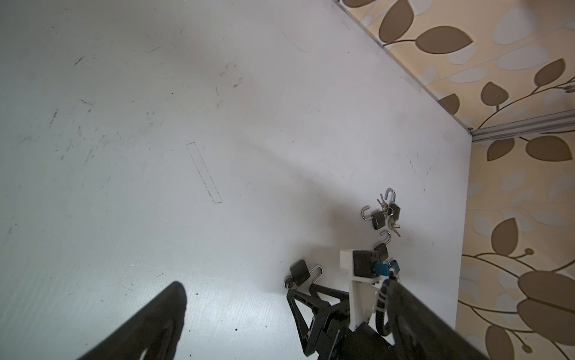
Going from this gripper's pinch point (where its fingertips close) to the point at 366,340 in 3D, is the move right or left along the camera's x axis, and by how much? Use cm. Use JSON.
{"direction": "right", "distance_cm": 9.7}

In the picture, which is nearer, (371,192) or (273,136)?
(273,136)

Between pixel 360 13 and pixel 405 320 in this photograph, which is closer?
pixel 405 320

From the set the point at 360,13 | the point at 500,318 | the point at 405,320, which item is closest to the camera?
the point at 405,320

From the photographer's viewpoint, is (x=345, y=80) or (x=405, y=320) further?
(x=345, y=80)

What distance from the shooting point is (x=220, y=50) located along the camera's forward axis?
31.3 cm

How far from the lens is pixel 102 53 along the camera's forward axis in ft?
0.804

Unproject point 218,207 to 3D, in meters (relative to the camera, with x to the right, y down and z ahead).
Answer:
(-0.103, 0.039, 0.299)

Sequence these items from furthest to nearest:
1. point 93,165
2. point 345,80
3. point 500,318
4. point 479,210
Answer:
point 479,210 > point 500,318 > point 345,80 > point 93,165

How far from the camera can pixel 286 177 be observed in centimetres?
35.5

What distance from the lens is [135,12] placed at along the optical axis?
0.863ft

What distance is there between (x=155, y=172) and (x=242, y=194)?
11.9 centimetres

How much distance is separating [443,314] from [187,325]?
0.665m

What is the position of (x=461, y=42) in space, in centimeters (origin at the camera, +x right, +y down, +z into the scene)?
(41.0, -30.2, 47.1)

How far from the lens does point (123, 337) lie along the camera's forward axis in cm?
6.3

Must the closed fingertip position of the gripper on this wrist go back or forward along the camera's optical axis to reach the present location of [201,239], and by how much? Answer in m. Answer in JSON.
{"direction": "forward", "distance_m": 0.192}

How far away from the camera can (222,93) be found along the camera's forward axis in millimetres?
310

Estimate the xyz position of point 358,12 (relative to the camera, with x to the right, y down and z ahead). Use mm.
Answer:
(168, -366, 469)

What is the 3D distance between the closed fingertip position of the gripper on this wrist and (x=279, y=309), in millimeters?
286

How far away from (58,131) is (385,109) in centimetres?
57.7

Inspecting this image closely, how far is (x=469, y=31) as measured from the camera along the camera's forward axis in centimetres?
44.6

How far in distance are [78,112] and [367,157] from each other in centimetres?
47.7

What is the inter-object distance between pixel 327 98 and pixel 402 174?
274 mm

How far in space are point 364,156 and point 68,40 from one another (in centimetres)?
48.9

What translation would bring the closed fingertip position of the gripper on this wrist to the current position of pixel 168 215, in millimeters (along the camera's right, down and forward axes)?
(-158, -6, 175)

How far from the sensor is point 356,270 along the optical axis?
0.268m

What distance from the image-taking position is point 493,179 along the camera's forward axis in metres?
0.674
